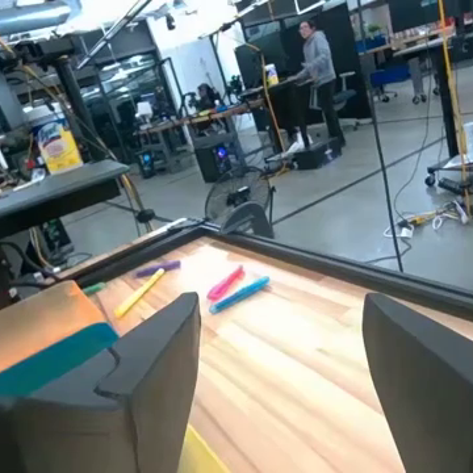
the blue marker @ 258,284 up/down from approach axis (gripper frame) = down by 7.6 in
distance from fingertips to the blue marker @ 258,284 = 17.4 in
